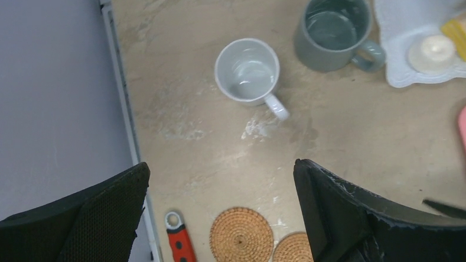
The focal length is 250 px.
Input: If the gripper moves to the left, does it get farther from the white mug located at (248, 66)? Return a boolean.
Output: true
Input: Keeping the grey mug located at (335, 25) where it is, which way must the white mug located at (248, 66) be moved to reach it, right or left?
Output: right
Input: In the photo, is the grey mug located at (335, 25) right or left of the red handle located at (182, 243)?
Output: right
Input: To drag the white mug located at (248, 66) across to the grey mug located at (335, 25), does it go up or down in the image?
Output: up
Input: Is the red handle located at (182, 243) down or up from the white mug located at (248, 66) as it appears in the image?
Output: down
